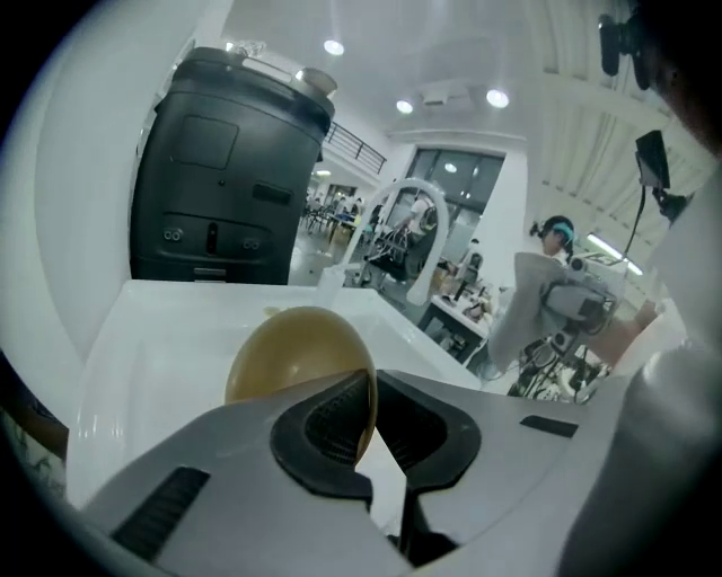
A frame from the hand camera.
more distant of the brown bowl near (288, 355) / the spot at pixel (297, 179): The spot at pixel (297, 179)
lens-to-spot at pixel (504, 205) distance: 327.4 cm
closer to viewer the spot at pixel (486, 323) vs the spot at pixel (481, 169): The spot at pixel (486, 323)
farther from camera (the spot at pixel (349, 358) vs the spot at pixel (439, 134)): The spot at pixel (439, 134)
